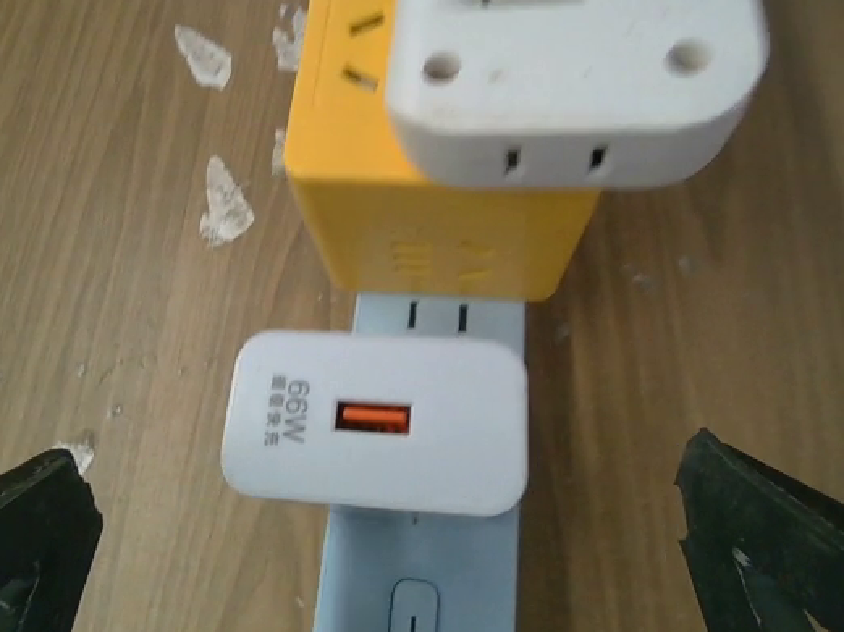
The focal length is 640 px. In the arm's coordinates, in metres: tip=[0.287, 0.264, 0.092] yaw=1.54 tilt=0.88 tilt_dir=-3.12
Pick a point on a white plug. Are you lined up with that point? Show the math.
White plug: at (387, 422)
Where the gripper would land if lowered straight down: (389, 487)
Gap right in the picture ≈ 0.000 m
Gap up in the picture ≈ 0.010 m
Picture right, in the arm's axes = (cos(yaw), sin(yaw)) = (cos(1.54), sin(1.54)) = (0.031, 1.000)
Picture up, in the arm's axes = (-sin(yaw), cos(yaw)) = (-1.000, 0.031)
Move = gap right · picture right + gap up · picture up = 0.000 · (0.031, 1.000) + 0.010 · (-1.000, 0.031) = (-0.010, 0.000) m
Goal = tip + move = (0.287, 0.264) + (-0.010, 0.000) = (0.277, 0.264) m
Length of the move = √((-0.010)² + 0.000²) = 0.010 m
Lined up (within 0.02 m)? 0.010 < 0.02, so yes
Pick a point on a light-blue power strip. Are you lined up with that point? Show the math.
Light-blue power strip: at (411, 584)
Where the gripper would land if lowered straight down: (389, 487)
Gap right in the picture ≈ 0.002 m
Gap up in the picture ≈ -0.016 m
Picture right, in the arm's axes = (cos(yaw), sin(yaw)) = (cos(1.54), sin(1.54)) = (0.031, 1.000)
Picture up, in the arm's axes = (-sin(yaw), cos(yaw)) = (-1.000, 0.031)
Move = gap right · picture right + gap up · picture up = 0.002 · (0.031, 1.000) + (-0.016) · (-1.000, 0.031) = (0.016, 0.002) m
Goal = tip + move = (0.287, 0.264) + (0.016, 0.002) = (0.303, 0.266) m
Length of the move = √(0.016² + 0.002²) = 0.016 m
Lined up (within 0.02 m)? 0.016 < 0.02, so yes
